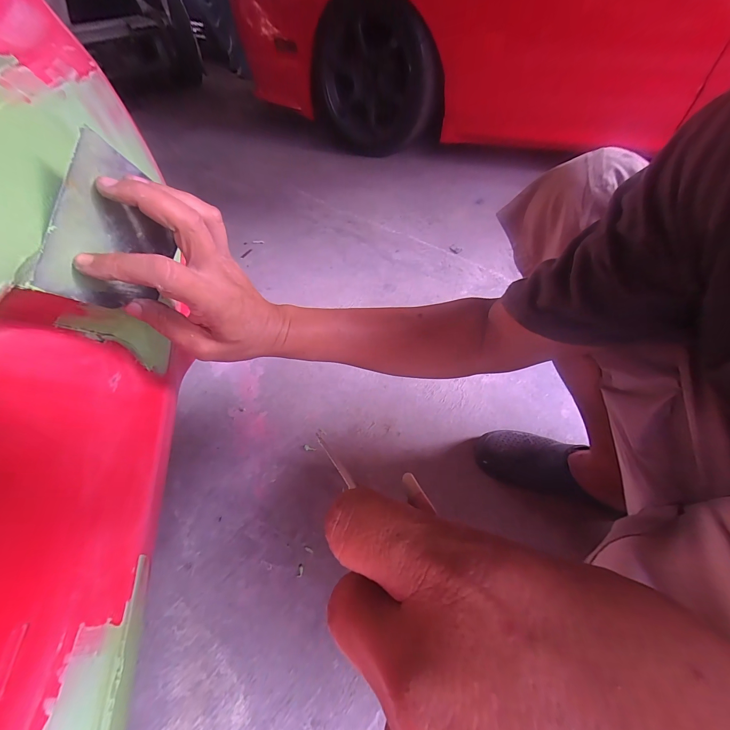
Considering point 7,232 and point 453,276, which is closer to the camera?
point 7,232

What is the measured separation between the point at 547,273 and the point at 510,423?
1.586 feet

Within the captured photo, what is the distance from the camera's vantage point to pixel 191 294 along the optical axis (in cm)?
24.0

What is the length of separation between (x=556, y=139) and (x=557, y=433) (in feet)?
5.154

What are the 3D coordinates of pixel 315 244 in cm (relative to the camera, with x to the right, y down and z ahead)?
(-20.1, -48.6, 132.5)

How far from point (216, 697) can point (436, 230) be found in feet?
4.564

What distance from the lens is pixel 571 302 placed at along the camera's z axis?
0.917ft

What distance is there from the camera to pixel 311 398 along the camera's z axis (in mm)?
804

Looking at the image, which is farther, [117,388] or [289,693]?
[289,693]

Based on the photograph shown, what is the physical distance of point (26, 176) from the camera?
0.199 meters

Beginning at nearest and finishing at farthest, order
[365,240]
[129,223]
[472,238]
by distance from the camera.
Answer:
[129,223] < [472,238] < [365,240]

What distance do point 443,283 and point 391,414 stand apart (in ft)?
1.713

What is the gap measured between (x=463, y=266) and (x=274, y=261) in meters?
0.693

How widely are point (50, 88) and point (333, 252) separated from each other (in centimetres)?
106.1

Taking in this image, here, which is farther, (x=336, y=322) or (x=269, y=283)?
(x=269, y=283)

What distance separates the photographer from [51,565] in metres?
0.194

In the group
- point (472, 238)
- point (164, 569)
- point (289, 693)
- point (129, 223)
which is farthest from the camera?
point (472, 238)

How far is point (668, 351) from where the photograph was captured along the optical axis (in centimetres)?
29.6

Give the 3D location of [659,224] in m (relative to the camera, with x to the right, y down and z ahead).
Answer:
(0.197, -0.094, 0.220)

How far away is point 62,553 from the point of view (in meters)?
0.202

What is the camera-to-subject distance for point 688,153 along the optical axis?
0.199 m

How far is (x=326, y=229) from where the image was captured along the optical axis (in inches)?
55.02

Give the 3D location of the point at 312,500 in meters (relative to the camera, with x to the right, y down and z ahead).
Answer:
(-0.100, 0.262, 0.636)
